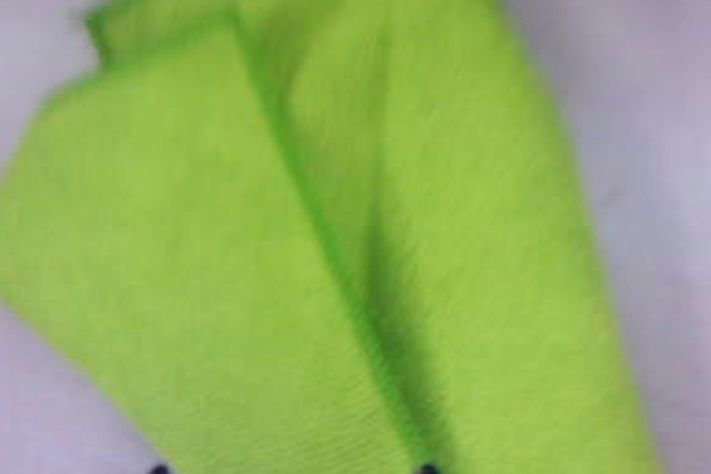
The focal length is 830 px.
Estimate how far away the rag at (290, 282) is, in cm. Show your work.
Physical size ~ 15.3 cm
Opposite edges: (61, 354), (584, 191)
Size in the image = sqrt((584 - 61)**2 + (354 - 191)**2) = 548 px
Depth = focal length * physical size / size in the image = 830 * 15.3 / 548 = 23.2 cm
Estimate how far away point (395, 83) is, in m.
0.236
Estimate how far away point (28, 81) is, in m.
0.289
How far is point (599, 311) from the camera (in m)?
0.218
